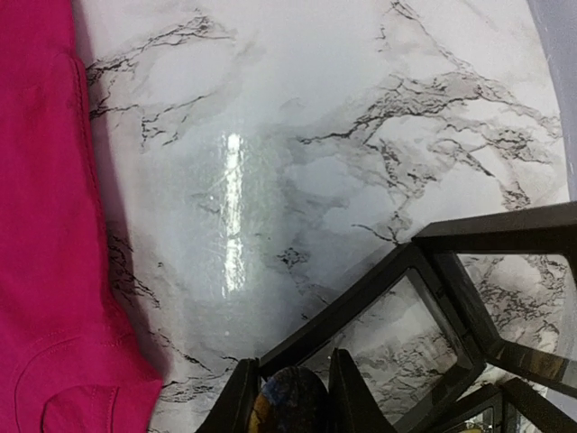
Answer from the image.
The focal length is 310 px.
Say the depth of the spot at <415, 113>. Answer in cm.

11.1cm

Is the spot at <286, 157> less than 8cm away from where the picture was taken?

no

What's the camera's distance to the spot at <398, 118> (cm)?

11.1cm

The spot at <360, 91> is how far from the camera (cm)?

11.1cm

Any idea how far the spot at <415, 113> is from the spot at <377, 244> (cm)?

5.4cm

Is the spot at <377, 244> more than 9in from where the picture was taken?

no

